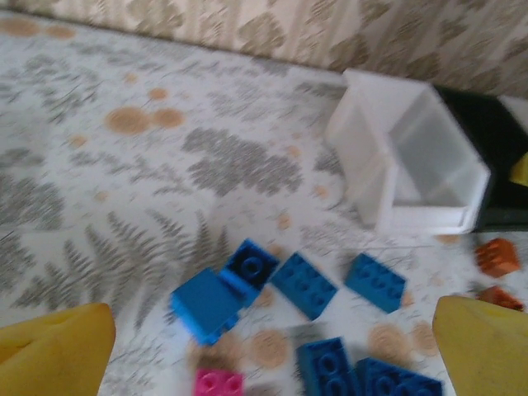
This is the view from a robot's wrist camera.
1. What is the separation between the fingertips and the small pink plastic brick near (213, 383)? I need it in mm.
About 138 mm.
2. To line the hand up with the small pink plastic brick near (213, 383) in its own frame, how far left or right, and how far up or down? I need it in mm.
36 mm to the left, 119 mm down.
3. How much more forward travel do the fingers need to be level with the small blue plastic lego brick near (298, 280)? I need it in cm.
About 13.6 cm.
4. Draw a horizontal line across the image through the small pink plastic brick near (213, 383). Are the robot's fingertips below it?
No.
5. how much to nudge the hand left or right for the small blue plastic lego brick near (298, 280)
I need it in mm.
23 mm to the right.
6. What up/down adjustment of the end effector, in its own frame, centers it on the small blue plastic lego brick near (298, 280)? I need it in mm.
101 mm down.
